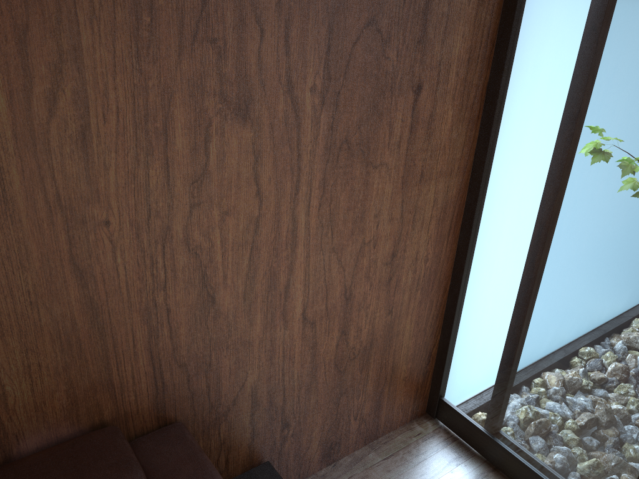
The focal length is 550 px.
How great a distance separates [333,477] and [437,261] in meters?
0.79

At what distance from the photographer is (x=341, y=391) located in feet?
5.76

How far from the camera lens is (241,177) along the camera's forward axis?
123 cm

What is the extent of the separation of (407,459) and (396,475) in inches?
3.3

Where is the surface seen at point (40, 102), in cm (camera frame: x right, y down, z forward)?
(-48, -24, 93)

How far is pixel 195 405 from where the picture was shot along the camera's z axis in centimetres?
140

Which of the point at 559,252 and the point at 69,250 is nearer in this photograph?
the point at 69,250

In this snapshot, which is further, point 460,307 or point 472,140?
point 460,307

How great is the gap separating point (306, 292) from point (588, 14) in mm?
993

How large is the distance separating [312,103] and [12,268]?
2.30 feet

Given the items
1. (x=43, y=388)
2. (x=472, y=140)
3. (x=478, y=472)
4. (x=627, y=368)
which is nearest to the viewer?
(x=43, y=388)

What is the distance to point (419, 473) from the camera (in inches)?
73.7

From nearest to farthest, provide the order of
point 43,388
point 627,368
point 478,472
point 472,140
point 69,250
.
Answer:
point 69,250 < point 43,388 < point 627,368 < point 472,140 < point 478,472

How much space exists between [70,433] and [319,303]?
68cm

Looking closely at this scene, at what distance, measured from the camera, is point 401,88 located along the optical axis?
1.41m

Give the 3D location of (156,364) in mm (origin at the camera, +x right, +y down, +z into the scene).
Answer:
(-397, 282, 1281)

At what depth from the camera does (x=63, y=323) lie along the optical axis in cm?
110

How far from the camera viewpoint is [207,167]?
1.16 metres

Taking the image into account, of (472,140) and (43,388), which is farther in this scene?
(472,140)

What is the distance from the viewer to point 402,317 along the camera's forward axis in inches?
70.9

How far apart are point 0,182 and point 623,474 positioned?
1.68 m

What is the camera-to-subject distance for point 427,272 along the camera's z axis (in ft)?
5.88

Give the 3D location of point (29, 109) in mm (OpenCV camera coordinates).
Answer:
(-499, -222, 923)
